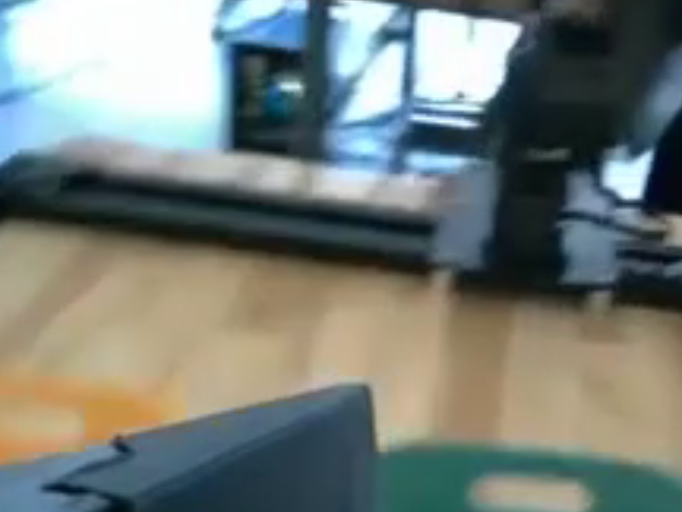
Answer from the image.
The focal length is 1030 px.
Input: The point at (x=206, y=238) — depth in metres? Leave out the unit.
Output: 0.747
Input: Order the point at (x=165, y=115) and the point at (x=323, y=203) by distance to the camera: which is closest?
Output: point at (x=323, y=203)
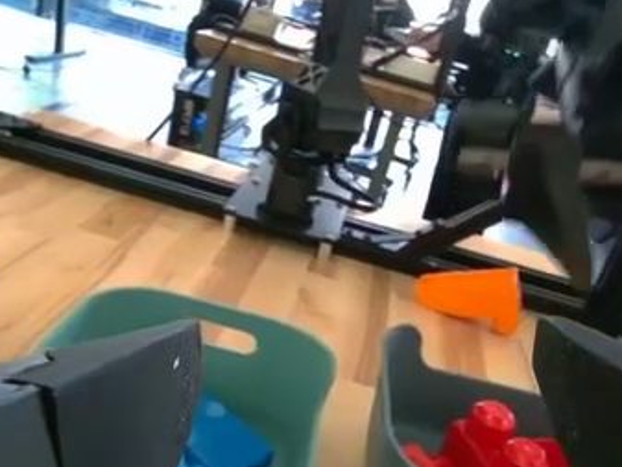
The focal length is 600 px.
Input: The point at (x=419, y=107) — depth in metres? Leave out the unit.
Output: 1.917
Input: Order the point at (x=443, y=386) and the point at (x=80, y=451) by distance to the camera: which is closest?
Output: point at (x=80, y=451)
